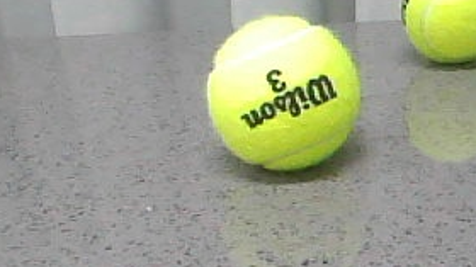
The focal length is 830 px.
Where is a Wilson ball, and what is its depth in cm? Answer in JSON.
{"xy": [284, 90], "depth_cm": 33.9}
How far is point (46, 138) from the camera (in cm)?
43.4
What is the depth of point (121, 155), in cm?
40.5
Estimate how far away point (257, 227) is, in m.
0.327
